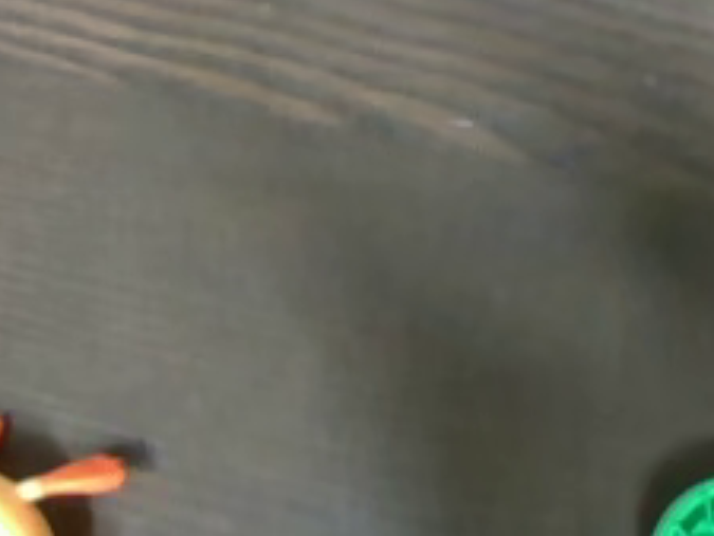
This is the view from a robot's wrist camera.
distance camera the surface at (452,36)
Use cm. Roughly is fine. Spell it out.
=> thirty-six centimetres
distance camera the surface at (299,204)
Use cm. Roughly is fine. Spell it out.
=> thirty-four centimetres
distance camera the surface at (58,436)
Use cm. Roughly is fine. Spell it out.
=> thirty-two centimetres
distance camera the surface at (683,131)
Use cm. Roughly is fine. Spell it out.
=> thirty-three centimetres
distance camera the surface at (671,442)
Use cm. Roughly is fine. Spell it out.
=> twenty-nine centimetres
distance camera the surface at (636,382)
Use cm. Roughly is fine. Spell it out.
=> thirty centimetres
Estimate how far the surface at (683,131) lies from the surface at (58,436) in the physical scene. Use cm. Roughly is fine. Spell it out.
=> twenty-one centimetres
